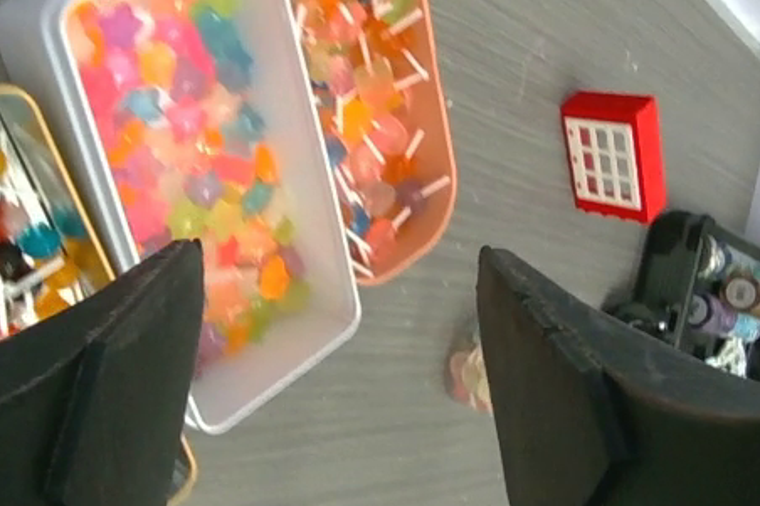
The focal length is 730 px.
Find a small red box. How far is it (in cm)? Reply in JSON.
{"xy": [609, 120], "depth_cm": 54.3}
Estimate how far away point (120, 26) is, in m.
0.30
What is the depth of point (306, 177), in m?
0.34
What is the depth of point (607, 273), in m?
0.67
